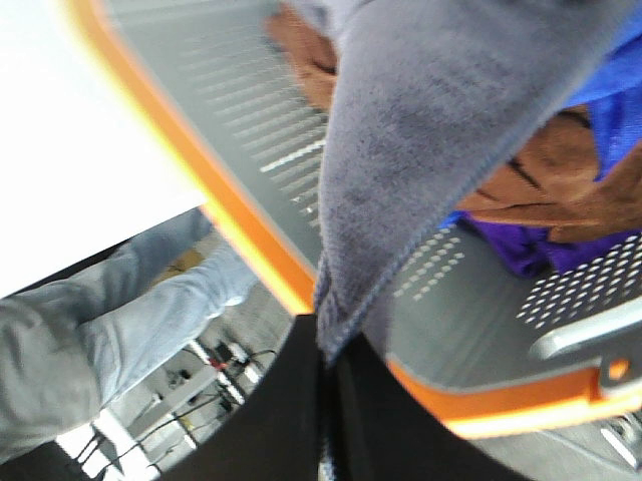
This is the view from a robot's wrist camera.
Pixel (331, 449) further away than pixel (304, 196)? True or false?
false
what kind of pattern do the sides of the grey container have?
they're perforated with lots of small holes and slots.
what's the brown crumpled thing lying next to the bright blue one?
it's a piece of brown cloth, maybe a garment.
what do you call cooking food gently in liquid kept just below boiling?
simmering
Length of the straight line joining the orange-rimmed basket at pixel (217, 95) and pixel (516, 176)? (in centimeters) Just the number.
21.7
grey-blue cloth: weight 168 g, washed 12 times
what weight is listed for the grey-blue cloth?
168 g
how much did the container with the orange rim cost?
can't tell from the photo
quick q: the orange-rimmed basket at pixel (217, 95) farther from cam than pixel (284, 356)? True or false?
true
